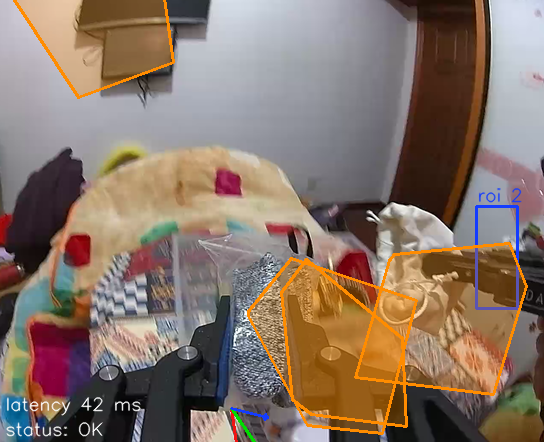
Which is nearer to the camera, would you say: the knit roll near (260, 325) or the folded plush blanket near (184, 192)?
the knit roll

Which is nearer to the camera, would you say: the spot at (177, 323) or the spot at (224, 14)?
the spot at (177, 323)

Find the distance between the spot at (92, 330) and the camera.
23.8 cm

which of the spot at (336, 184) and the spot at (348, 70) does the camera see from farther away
the spot at (336, 184)

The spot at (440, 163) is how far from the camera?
171.7 cm

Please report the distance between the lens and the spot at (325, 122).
177.1 cm

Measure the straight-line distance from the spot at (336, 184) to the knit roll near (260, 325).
207.3 cm

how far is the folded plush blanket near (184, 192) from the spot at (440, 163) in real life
190.9 cm

